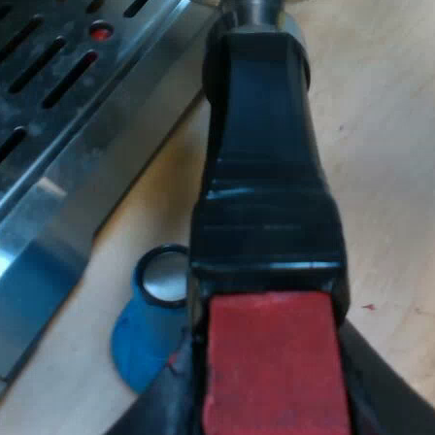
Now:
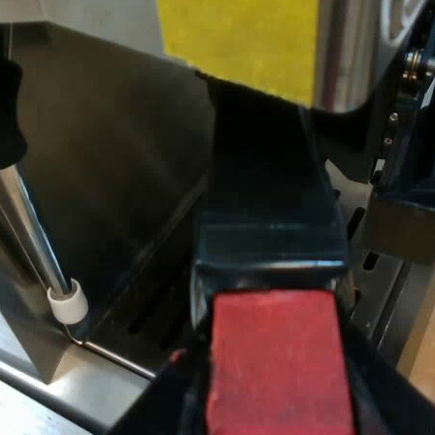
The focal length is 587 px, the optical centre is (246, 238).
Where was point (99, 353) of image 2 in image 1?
out of view
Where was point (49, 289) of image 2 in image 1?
out of view
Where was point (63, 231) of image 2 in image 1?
out of view
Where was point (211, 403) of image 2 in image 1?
moved
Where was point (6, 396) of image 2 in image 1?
out of view
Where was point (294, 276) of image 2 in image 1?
moved
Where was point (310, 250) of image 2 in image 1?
moved
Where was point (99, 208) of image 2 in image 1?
out of view
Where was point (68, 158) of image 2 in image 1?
out of view
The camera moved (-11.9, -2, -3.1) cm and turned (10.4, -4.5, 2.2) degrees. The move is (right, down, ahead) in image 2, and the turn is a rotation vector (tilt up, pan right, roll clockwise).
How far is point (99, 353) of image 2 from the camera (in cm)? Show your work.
Match in image 1: out of view, so can't triangulate
Depth ≈ 25.0 cm
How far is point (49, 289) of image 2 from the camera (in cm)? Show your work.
Match in image 1: out of view, so can't triangulate
Depth ≈ 22.2 cm
